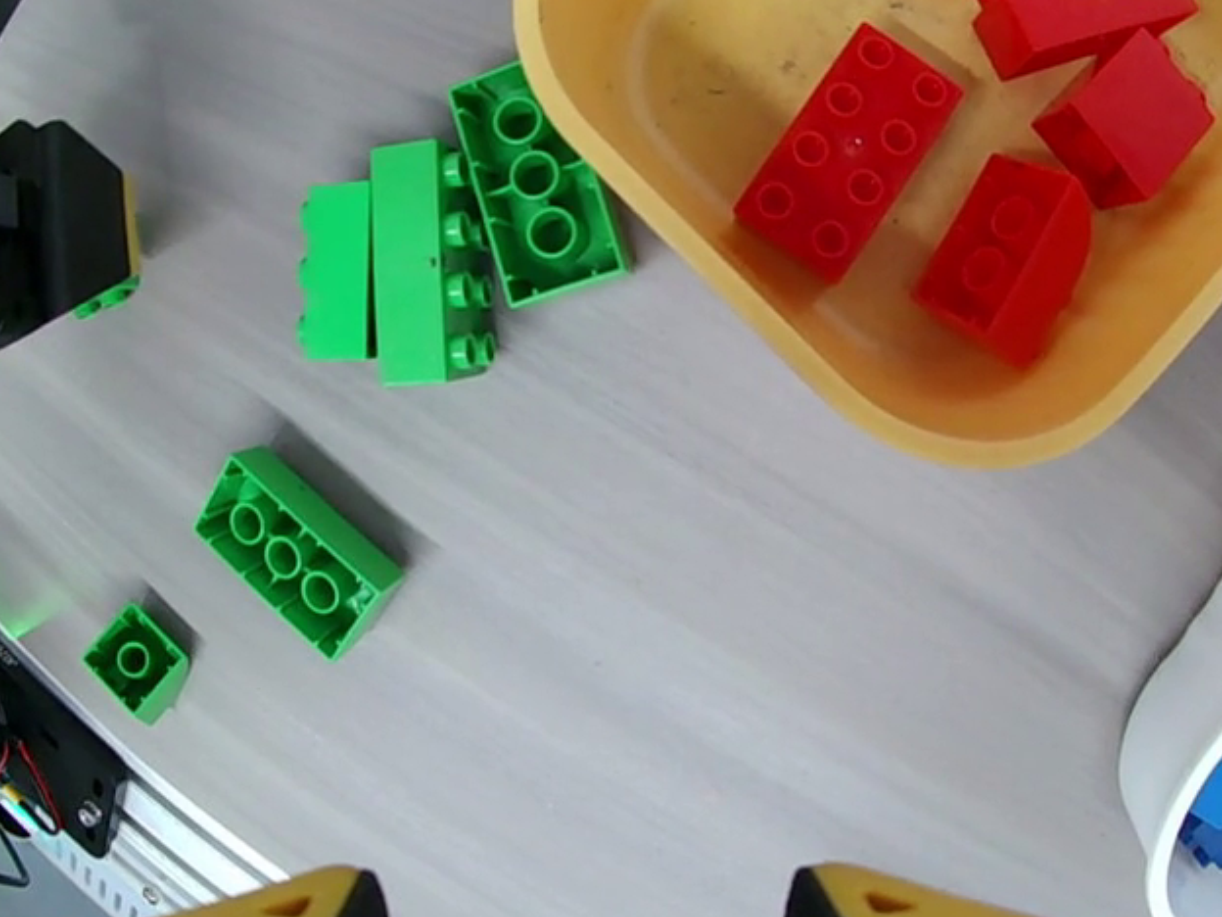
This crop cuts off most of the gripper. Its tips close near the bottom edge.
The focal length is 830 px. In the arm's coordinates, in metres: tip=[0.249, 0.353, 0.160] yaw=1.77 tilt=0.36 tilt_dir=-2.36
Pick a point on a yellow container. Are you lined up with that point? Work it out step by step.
Yellow container: pixel (684, 22)
Going straight down, the gripper lands at: (716, 583)
Offset right in the picture ≈ -0.006 m
Offset up in the picture ≈ 0.159 m
Picture right, in the arm's axes = (cos(yaw), sin(yaw)) = (cos(1.77), sin(1.77)) = (-0.198, 0.980)
Picture up, in the arm's axes = (-sin(yaw), cos(yaw)) = (-0.980, -0.198)
Move = offset right · picture right + offset up · picture up = -0.006 · (-0.198, 0.980) + 0.159 · (-0.980, -0.198) = (-0.155, -0.037) m
Target = tip + move = (0.249, 0.353) + (-0.155, -0.037) = (0.094, 0.316) m
Length of the move = √((-0.155)² + (-0.037)²) = 0.159 m
Lined up (within 0.02 m)? 0.159 ≥ 0.02, so no
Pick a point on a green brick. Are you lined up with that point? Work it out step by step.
Green brick: pixel (308, 563)
Going straight down, the gripper lands at: (716, 583)
Offset right in the picture ≈ -0.118 m
Offset up in the picture ≈ 0.006 m
Picture right, in the arm's axes = (cos(yaw), sin(yaw)) = (cos(1.77), sin(1.77)) = (-0.198, 0.980)
Picture up, in the arm's axes = (-sin(yaw), cos(yaw)) = (-0.980, -0.198)
Move = offset right · picture right + offset up · picture up = -0.118 · (-0.198, 0.980) + 0.006 · (-0.980, -0.198) = (0.017, -0.117) m
Target = tip + move = (0.249, 0.353) + (0.017, -0.117) = (0.266, 0.236) m
Length of the move = √(0.017² + (-0.117)²) = 0.118 m
Lined up (within 0.02 m)? 0.118 ≥ 0.02, so no
